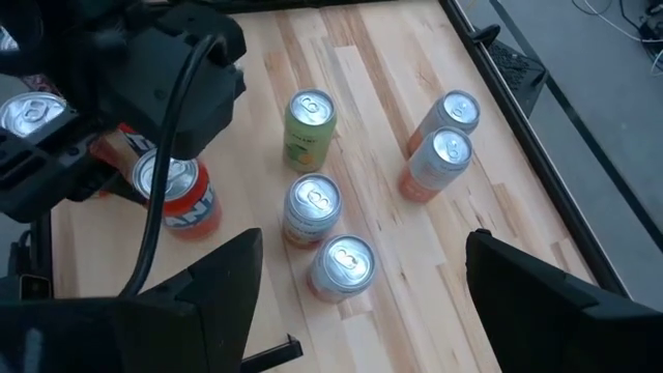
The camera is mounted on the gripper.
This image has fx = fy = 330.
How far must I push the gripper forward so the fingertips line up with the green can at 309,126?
Around 12.1 inches forward.
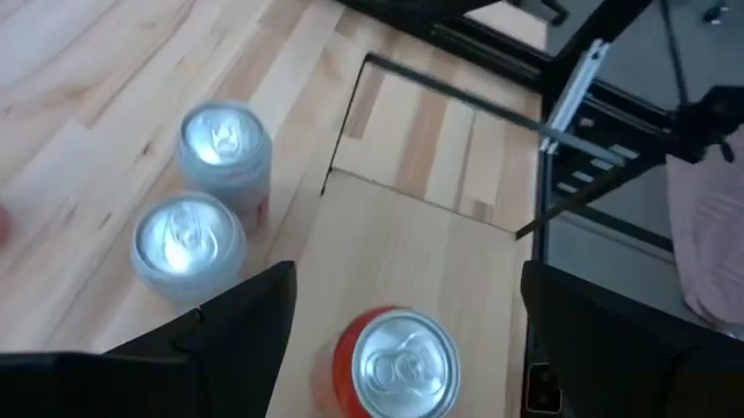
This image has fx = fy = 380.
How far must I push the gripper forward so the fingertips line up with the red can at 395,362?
Around 2.4 inches forward.
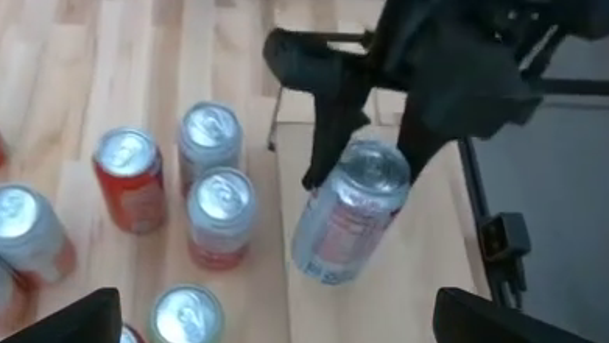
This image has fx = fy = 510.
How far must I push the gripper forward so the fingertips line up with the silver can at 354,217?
Around 9.3 inches forward.
